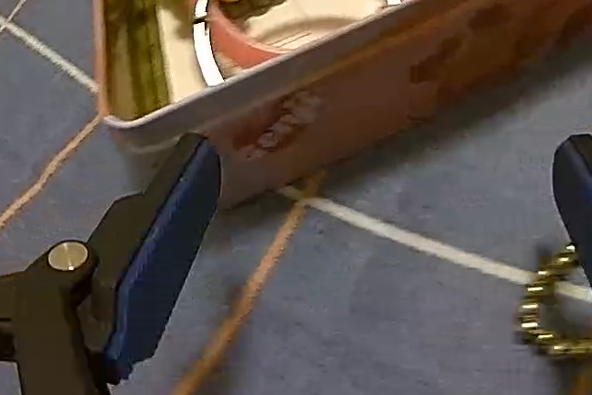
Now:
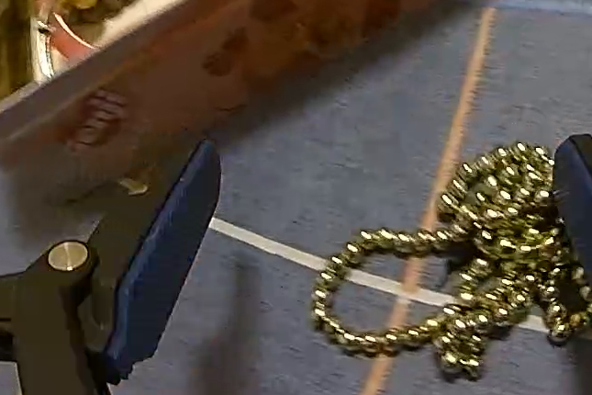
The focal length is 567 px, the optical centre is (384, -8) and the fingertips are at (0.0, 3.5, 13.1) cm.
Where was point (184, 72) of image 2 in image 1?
[389, 77]
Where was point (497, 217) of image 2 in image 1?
out of view
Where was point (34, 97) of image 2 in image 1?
[214, 96]
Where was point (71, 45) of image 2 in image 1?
[229, 40]
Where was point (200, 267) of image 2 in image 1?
[386, 280]
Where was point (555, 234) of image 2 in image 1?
out of view
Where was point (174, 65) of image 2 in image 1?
[381, 71]
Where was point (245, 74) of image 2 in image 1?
[442, 84]
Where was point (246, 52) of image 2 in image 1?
[450, 62]
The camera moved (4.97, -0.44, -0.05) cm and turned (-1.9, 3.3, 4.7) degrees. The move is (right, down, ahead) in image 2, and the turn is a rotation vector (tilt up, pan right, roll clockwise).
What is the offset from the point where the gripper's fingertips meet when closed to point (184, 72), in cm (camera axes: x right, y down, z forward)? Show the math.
Match in image 1: (389, 77)
Lens distortion: small
With the camera's turn undone = (389, 77) rotated by (1.9, -3.3, -4.7) degrees = (363, 59)
Parallax in x = 363 - 184 = 179 px
Pixels from centre = 363 - 384 = -21 px
Depth = (focal length * move right - pixels from centre * move ahead) / parallax = (567 * 4.97 - (-21) * (-0.05)) / 179 = (2817.99 - 1.05) / 179 = 2816.94 / 179 = 15.7 cm
Right of the camera ~ -5.9 cm
Down from the camera ~ 2.3 cm
From the fingertips = (right, down, depth) - fingertips = (-5.9, 2.3, 15.7) - (0.0, 3.5, 13.1) = (-5.9, -1.2, 2.6) cm
Between the fingers? no
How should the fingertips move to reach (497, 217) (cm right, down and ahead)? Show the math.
Match in image 1: out of view, so can't triangulate
Estimated depth ~ 12.2 cm
Right of the camera ~ 2.6 cm
Down from the camera ~ 5.2 cm
From the fingertips = (right, down, depth) - fingertips = (2.6, 5.2, 12.2) - (0.0, 3.5, 13.1) = (2.6, 1.7, -0.9) cm
Between the fingers? maybe
